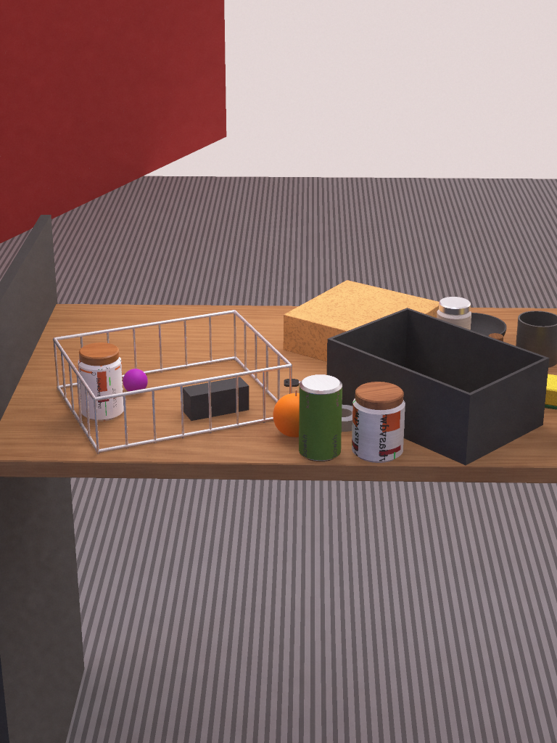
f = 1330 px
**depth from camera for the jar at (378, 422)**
6.6 ft

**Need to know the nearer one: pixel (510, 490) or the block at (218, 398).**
the block at (218, 398)

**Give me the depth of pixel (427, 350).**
7.6 ft

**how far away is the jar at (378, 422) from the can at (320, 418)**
0.3 ft

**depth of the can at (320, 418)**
6.6 ft

